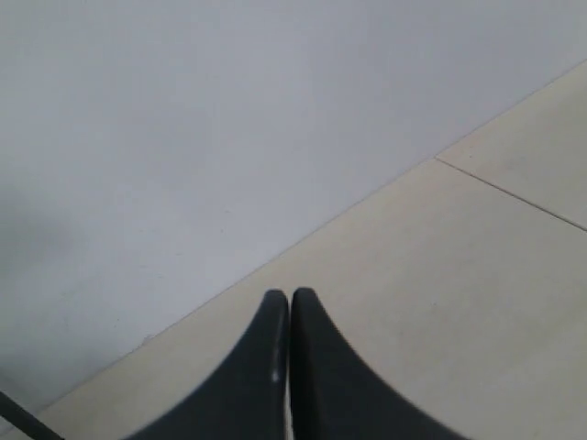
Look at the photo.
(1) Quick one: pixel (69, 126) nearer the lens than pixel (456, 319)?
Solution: no
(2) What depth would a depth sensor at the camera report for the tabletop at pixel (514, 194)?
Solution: 639 mm
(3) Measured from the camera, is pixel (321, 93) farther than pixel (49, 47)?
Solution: yes
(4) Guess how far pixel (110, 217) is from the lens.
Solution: 684 mm
